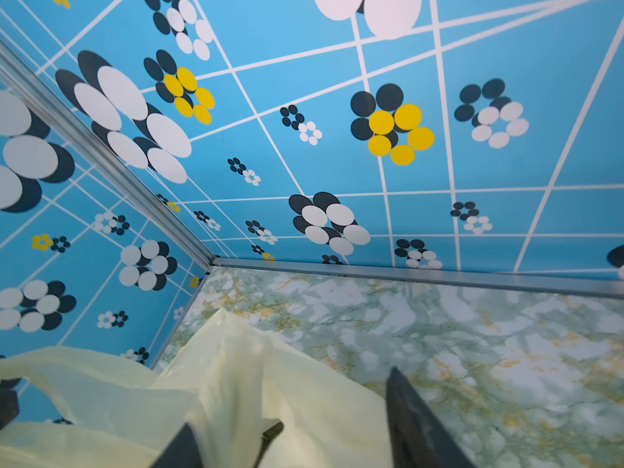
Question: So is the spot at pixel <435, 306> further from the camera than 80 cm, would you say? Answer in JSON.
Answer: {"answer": false}

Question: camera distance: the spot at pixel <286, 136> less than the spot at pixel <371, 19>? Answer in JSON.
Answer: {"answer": false}

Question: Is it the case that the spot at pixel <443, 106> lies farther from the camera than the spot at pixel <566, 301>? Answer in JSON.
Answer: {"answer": false}

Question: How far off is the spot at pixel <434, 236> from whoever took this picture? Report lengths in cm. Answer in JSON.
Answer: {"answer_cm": 48.1}

